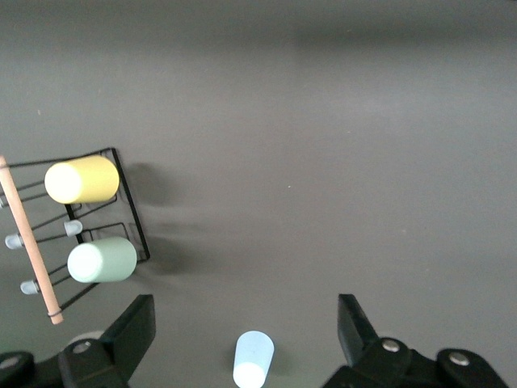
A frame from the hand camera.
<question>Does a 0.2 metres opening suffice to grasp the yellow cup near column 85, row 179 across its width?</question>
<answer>yes</answer>
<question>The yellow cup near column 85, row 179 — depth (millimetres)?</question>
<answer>451 millimetres</answer>
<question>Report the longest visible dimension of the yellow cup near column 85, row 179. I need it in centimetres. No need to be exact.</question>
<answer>11 centimetres</answer>
